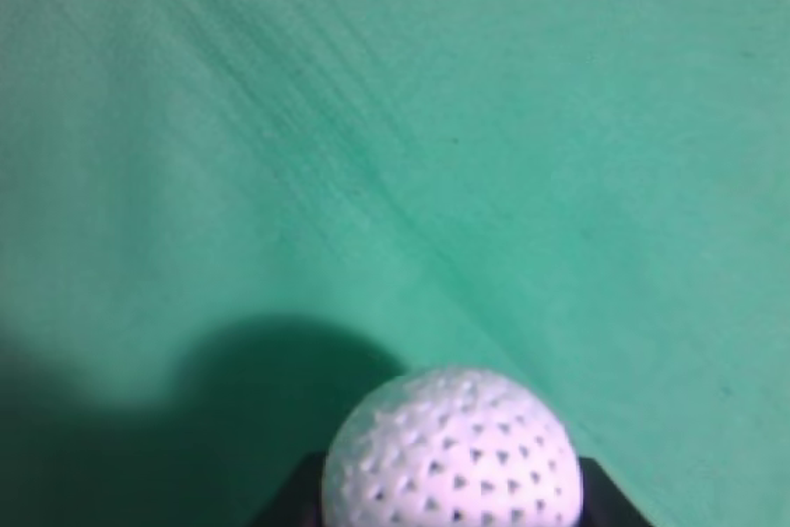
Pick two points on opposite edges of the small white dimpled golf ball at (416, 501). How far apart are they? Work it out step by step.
True size ~ 3.7 cm
Opposite edges: (323, 501), (582, 501)
Size in the image = 582 - 323 = 259 px
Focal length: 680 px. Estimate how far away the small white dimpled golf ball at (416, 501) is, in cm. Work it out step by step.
Distance from the camera = focal length * true size / size in the image = 680 * 3.7 / 259 = 9.7 cm
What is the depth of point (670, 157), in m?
0.149
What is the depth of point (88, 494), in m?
0.160
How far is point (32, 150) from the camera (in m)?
0.163
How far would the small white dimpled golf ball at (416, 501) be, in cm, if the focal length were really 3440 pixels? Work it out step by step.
Distance from the camera = focal length * true size / size in the image = 3440 * 3.7 / 259 = 49.1 cm
